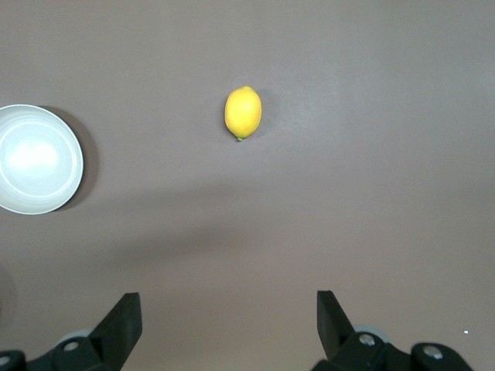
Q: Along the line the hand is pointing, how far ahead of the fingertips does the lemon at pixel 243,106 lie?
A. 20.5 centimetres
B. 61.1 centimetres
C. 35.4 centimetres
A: C
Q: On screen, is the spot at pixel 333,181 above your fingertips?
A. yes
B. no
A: A
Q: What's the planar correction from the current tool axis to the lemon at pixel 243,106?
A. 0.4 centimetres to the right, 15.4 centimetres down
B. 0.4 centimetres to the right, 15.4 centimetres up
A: B
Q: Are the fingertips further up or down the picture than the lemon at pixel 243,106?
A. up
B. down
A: B
